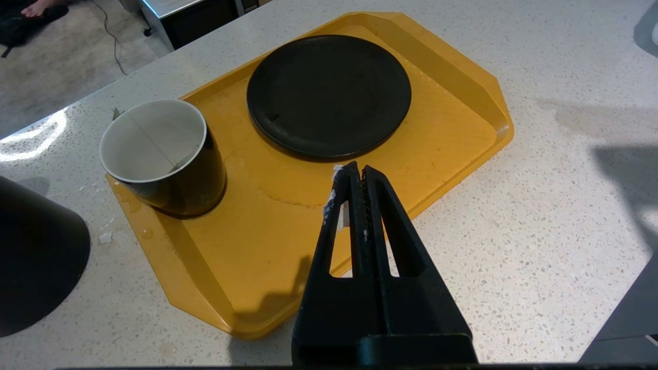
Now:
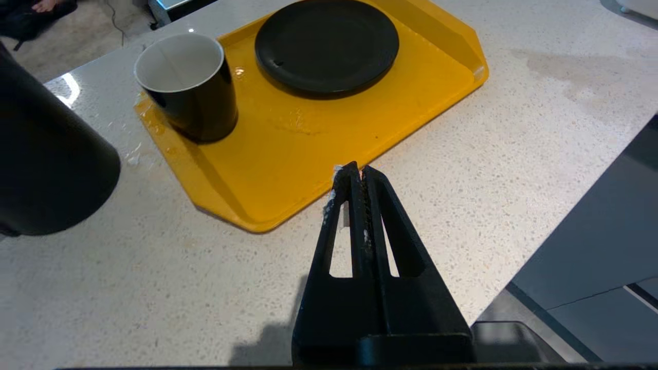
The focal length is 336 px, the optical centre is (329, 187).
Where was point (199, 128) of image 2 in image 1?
[180, 206]
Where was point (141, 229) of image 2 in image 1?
[111, 330]
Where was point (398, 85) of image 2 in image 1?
[410, 143]
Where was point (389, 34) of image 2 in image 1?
[400, 81]
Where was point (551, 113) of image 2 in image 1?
[585, 181]
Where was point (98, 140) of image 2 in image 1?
[62, 219]
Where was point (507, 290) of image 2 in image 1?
hidden
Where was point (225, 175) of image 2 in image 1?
[211, 259]
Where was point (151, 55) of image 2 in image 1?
[121, 126]
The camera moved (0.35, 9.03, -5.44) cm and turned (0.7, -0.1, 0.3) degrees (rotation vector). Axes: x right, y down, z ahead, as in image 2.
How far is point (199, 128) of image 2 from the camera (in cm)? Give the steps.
Same point in image 1: (180, 206)
Lens distortion: small
With the camera's turn undone = (180, 206) rotated by (-0.7, 0.1, -0.3) degrees = (181, 211)
Disparity in y = 211 - 128 = 83 px
Pixels from centre = 211 - 187 = 24 px
Depth = (focal length × move down - pixels from centre × move ahead) / disparity = (336 × 9.03 - 24 × (-5.44)) / 83 = (3034.08 - (-130.56)) / 83 = 3164.64 / 83 = 38.1 cm
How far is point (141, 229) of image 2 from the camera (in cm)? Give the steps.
Same point in image 1: (111, 330)
Lens distortion: small
With the camera's turn undone = (111, 330) rotated by (-0.7, 0.1, -0.3) degrees = (111, 336)
Disparity in y = 336 - 229 = 107 px
Pixels from centre = 336 - 187 = 149 px
Depth = (focal length × move down - pixels from centre × move ahead) / disparity = (336 × 9.03 - 149 × (-5.44)) / 107 = (3034.08 - (-810.56)) / 107 = 3844.64 / 107 = 35.9 cm
